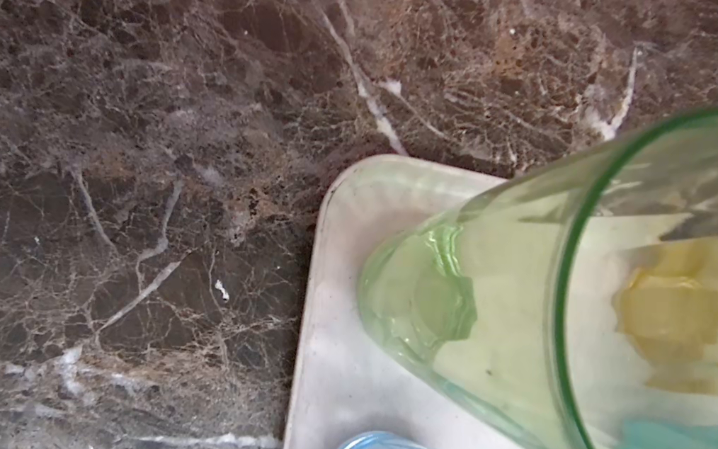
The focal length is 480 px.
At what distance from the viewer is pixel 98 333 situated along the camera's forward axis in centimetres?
19.2

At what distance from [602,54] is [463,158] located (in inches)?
3.84

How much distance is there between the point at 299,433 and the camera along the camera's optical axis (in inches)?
8.45

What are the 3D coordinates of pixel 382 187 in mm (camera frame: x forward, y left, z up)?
(238, -9, 16)

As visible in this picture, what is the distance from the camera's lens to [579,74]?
0.29 meters

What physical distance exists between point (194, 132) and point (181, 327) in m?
0.08

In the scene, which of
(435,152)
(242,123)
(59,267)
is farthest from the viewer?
(435,152)

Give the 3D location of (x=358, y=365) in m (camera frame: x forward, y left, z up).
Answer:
(0.227, 0.002, -0.063)

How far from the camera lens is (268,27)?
0.23m

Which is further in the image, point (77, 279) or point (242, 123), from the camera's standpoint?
point (242, 123)

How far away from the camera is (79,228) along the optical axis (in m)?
0.19

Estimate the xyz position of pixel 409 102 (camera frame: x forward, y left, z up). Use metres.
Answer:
(0.253, -0.022, 0.056)

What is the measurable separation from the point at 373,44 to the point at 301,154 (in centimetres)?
6.3

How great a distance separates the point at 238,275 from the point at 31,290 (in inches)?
3.59

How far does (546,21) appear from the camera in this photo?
0.28 m

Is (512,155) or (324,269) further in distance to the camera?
(512,155)

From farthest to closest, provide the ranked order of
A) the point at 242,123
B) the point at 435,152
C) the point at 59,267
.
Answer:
the point at 435,152 → the point at 242,123 → the point at 59,267

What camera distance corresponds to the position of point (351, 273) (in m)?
0.23

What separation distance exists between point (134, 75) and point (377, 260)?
5.34 inches

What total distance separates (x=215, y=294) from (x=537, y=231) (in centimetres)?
14.9

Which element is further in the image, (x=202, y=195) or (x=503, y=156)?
(x=503, y=156)

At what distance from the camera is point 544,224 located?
106 mm

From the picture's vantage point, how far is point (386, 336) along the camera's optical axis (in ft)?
0.66
